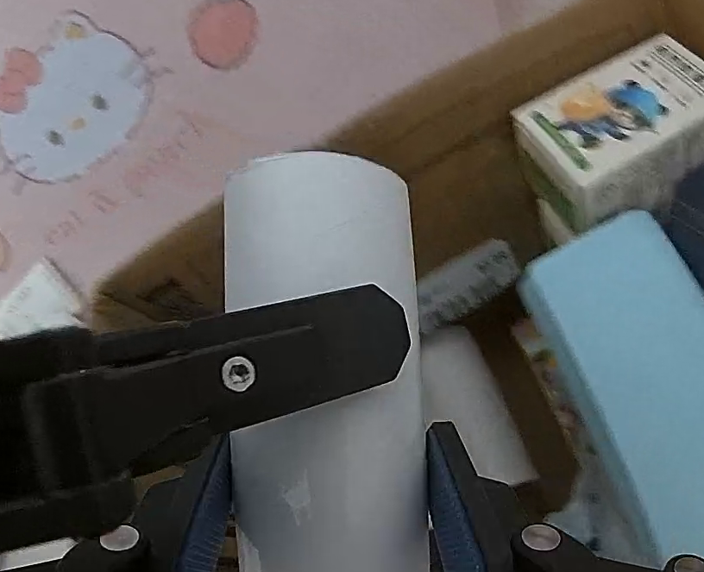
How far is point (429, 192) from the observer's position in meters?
0.224

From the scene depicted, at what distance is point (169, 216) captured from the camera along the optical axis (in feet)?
1.695

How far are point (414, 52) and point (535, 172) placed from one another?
0.948ft

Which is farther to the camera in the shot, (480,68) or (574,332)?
(480,68)

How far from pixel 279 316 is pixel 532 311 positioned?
121mm

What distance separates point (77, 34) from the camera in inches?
15.87

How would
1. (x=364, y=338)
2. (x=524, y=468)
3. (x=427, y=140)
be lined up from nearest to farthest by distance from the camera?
(x=364, y=338) → (x=427, y=140) → (x=524, y=468)

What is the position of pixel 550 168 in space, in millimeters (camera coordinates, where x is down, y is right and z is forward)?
(-43, 73, 183)

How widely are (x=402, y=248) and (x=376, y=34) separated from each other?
0.382 meters

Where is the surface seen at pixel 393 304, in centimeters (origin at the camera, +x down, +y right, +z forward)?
(0.4, 0.8, 10.4)

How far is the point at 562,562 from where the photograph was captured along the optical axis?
0.068 metres

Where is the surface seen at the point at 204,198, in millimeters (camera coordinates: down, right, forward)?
(-88, -146, 513)

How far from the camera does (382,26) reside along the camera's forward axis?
0.432 meters

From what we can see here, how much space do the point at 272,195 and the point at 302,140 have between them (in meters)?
0.396

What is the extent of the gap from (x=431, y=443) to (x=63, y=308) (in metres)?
0.530

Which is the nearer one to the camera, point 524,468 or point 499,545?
point 499,545

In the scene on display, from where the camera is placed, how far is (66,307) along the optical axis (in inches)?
20.57

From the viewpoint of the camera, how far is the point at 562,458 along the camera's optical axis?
0.267m

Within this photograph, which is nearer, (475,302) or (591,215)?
(591,215)

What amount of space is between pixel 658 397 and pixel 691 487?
0.031 m

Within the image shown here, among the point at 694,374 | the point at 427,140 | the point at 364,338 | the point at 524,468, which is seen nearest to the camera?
the point at 364,338

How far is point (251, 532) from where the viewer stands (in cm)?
10.1

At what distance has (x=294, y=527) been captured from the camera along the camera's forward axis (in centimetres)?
9.7
